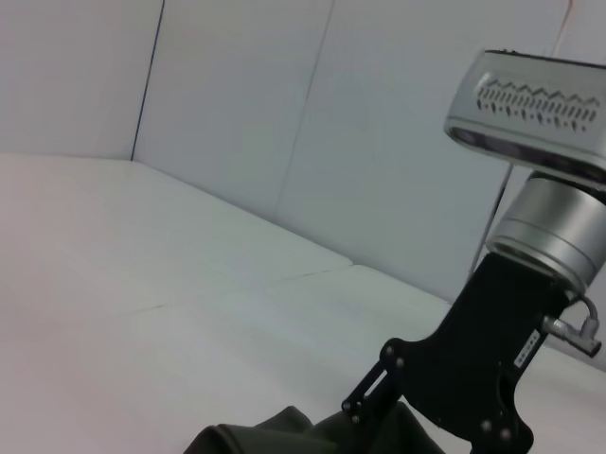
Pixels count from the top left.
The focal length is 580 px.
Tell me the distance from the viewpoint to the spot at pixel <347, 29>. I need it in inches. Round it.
38
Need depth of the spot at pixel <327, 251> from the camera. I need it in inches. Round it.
40
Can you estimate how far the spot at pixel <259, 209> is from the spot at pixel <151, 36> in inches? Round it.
16
